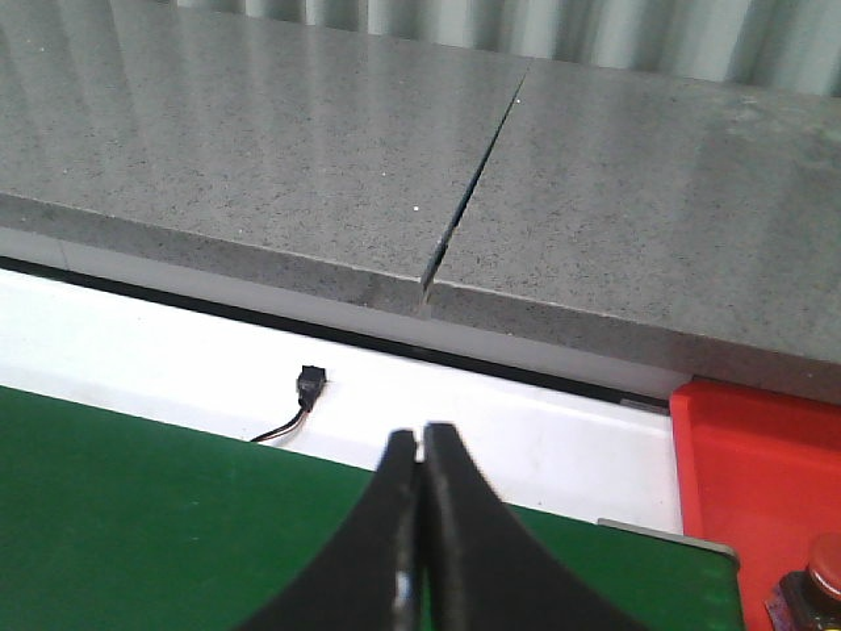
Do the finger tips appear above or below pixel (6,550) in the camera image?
Above.
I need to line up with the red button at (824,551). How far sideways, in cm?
Right 22.3 centimeters.
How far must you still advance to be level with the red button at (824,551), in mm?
195 millimeters.
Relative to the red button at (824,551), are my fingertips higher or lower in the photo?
Higher.
